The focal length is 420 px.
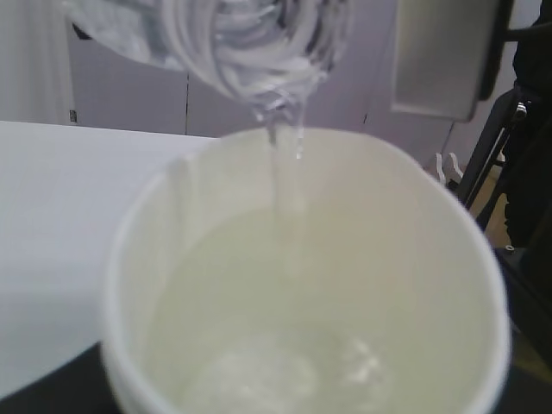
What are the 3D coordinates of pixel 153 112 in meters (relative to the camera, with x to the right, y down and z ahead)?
(-0.430, -0.281, 1.490)

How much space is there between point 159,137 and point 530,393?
46.8cm

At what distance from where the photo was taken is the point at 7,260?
0.987 feet

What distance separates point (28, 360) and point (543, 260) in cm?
33.4

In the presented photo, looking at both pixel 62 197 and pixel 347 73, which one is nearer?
pixel 62 197

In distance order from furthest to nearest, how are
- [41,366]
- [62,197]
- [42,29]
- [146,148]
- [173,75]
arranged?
[173,75]
[42,29]
[146,148]
[62,197]
[41,366]

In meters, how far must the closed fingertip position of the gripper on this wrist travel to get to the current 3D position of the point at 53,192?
0.324

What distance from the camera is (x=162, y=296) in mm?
97

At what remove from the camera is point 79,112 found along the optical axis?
1416 mm

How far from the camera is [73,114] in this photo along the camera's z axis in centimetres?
140.4

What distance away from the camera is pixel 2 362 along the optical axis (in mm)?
238

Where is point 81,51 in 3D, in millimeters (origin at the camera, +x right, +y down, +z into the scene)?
(-597, -435, 1315)

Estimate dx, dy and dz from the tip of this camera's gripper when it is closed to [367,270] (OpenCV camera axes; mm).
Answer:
(22, -11, -8)

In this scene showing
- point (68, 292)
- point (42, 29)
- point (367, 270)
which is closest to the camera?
point (367, 270)

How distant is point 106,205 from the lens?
0.370 meters

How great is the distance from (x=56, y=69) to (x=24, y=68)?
159 millimetres

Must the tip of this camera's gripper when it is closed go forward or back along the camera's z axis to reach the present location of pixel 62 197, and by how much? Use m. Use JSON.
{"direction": "forward", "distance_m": 0.250}

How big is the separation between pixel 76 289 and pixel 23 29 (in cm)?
108.6

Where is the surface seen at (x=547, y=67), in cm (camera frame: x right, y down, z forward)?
(58.1, -26.8, 91.6)

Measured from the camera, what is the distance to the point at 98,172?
1.355 ft

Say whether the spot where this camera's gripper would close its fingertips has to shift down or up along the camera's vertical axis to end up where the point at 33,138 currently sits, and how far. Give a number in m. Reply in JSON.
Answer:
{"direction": "up", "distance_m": 0.088}

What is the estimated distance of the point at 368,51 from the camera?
160.1 centimetres

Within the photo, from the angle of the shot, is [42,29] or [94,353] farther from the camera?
[42,29]

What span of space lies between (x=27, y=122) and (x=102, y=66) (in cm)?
29.8

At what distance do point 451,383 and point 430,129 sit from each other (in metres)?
1.950

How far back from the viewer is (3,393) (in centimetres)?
22.5

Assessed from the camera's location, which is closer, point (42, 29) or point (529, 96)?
point (529, 96)
